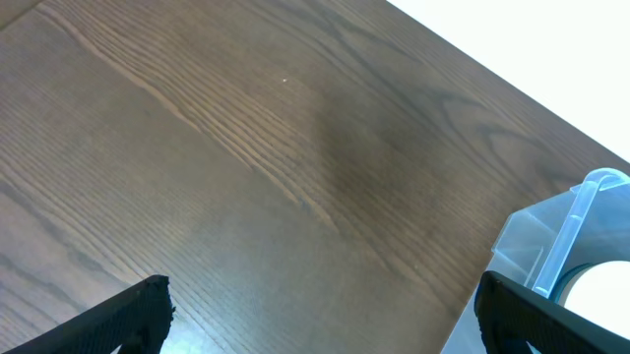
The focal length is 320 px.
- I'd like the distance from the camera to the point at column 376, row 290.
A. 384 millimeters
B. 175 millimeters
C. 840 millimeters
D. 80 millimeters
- A. 384 millimeters
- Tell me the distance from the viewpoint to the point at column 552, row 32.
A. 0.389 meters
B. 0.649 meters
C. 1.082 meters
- A. 0.389 meters
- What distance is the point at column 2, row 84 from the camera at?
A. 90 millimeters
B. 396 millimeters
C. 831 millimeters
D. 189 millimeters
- B. 396 millimeters
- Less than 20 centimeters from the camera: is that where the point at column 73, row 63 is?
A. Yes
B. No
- B. No
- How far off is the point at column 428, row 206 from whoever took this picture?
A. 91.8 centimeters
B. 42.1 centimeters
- B. 42.1 centimeters
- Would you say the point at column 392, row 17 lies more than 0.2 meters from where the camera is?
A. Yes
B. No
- A. Yes
